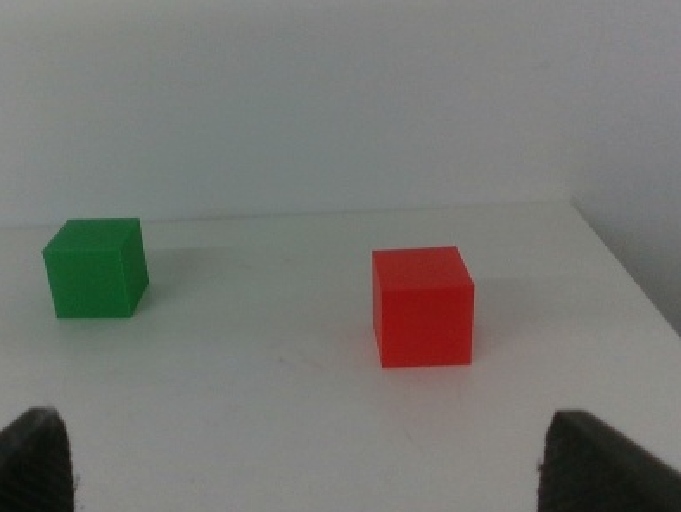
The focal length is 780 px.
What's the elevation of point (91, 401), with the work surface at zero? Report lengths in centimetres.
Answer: 0.0 centimeters.
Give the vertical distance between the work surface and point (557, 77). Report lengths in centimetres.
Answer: 10.6 centimeters.
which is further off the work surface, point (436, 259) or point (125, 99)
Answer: Point (125, 99).
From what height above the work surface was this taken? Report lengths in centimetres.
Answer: 25.2 centimeters.
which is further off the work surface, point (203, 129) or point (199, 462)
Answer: Point (203, 129).
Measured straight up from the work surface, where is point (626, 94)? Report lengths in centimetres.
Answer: 9.0 centimeters.
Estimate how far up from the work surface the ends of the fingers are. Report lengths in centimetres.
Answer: 17.2 centimeters.
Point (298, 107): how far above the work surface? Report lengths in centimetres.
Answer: 9.4 centimeters.
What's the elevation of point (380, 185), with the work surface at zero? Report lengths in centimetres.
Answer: 2.5 centimeters.
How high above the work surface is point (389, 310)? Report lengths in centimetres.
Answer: 4.0 centimeters.
